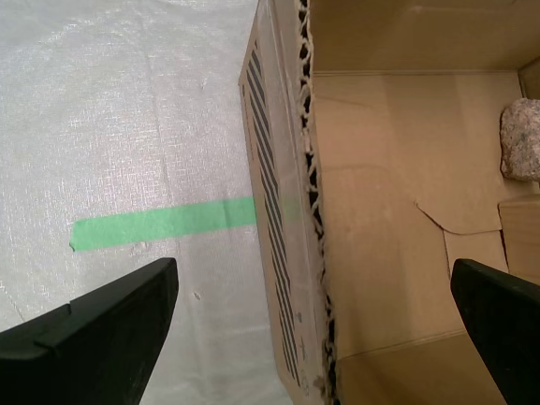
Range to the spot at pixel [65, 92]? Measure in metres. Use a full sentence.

Measured from the camera, the spot at pixel [65, 92] is 0.232 m away.

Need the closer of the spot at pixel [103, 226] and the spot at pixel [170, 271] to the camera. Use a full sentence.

Comparing the spot at pixel [103, 226] and the spot at pixel [170, 271], the smaller distance from the camera belongs to the spot at pixel [170, 271].

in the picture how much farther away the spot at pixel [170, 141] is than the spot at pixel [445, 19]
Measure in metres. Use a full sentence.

The spot at pixel [170, 141] sits deeper in the scene than the spot at pixel [445, 19], by 0.035 m.

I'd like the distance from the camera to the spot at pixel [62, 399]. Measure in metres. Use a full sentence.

The range from the camera to the spot at pixel [62, 399] is 0.060 m.

